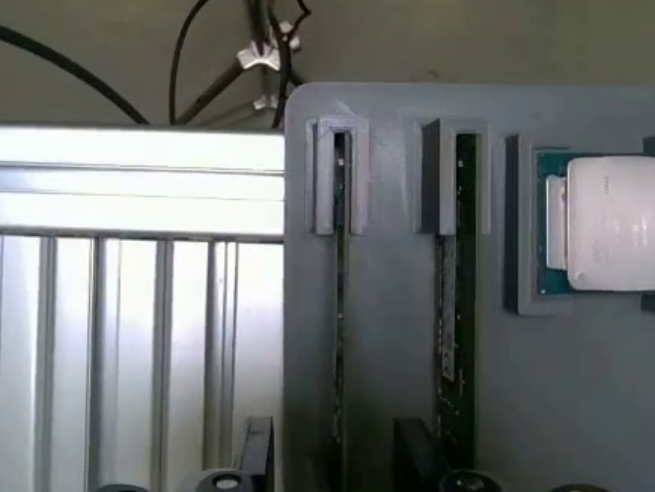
**Which sits in front relative to the camera, point <8, 473> or point <91, 82>?**
point <8, 473>

**Does the camera see point <482, 212> from a shorter distance than point <82, 461>?**
yes

**Give the depth of point <422, 283> relative to the camera.**
0.199 metres

**What distance is point <306, 307> from the camera at?**
0.196 metres

**What depth does the camera see point <402, 173> at?**
0.196 metres

**what is distance between point <82, 461> and point <482, 212>**
0.156 metres

**Straight-line distance, point <422, 283> to point <8, 473>?**
0.154 metres

